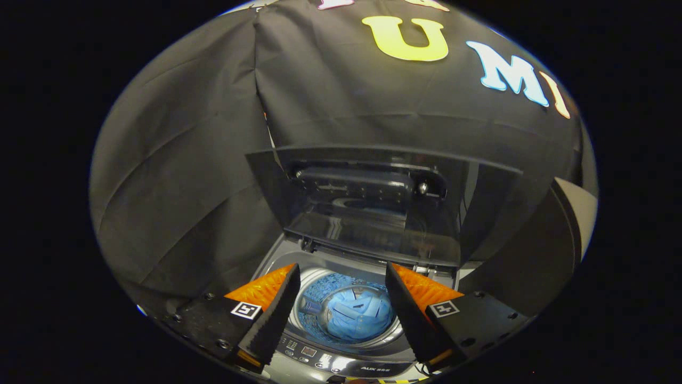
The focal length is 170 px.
Out of the point at (443, 136) and the point at (270, 287), closest to the camera is the point at (270, 287).
The point at (360, 81) is more remote from the camera than the point at (331, 169) by 306 mm.
The camera's distance to the point at (442, 183) comes out to 176 mm.
The vector from the point at (443, 136) to the point at (442, 183) has a length of 543 mm.
The point at (391, 157) sits 172 mm from the camera.
The estimated depth of the point at (317, 168) from the camera is 213 mm.
